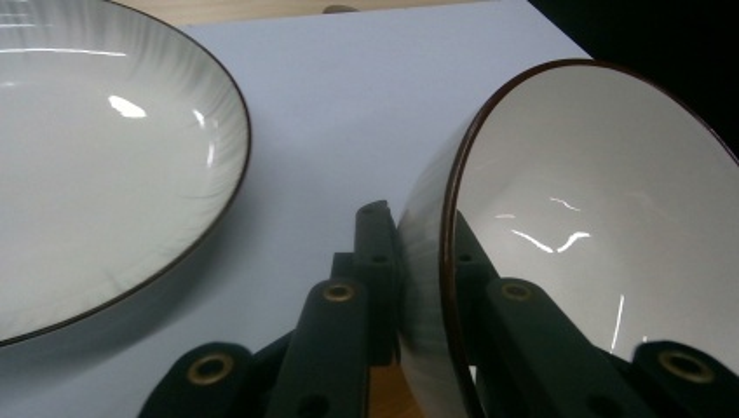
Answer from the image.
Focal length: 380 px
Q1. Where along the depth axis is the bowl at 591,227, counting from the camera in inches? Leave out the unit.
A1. 5.2

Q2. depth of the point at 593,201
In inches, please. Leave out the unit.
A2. 5.0

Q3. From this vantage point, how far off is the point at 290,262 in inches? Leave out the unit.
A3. 7.1

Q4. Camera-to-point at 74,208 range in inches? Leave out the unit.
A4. 6.5

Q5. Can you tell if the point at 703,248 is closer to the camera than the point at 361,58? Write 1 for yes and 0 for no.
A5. 1

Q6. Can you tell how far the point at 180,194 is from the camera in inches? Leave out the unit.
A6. 7.2

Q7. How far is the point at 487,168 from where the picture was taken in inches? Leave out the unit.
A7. 5.1

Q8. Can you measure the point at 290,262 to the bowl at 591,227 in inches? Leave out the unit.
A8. 5.0

